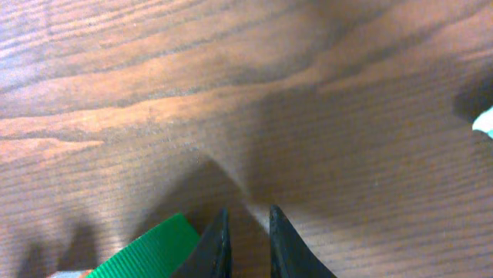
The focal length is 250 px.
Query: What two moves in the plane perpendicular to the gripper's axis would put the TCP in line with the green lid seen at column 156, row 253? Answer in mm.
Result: Move 39 mm to the left and 22 mm down.
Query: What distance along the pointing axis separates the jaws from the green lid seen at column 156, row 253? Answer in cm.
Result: 0.7 cm more.
